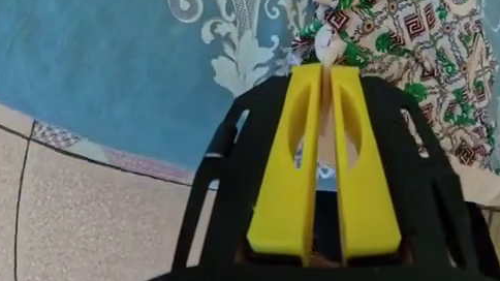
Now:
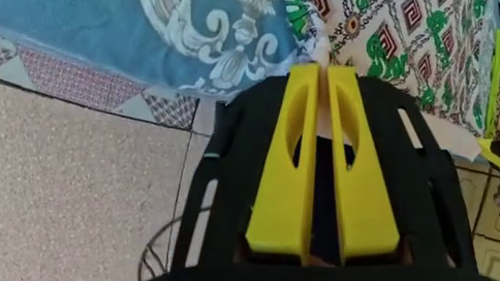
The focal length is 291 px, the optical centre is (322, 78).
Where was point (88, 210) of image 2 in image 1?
[157, 266]
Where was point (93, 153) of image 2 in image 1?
[164, 217]
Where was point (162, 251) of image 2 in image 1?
out of view
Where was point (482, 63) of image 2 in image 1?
out of view
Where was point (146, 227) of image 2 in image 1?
out of view
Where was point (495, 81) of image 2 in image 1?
out of view
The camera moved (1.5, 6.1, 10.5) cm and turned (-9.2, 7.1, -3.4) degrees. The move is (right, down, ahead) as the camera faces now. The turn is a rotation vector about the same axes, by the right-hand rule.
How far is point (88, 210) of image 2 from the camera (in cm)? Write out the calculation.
Match in image 1: (157, 266)
Lens distortion: too large to triangulate
Estimated depth: about 53.9 cm
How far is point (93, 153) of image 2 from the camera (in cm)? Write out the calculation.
Match in image 1: (164, 217)
Lens distortion: too large to triangulate
Estimated depth: about 55.0 cm
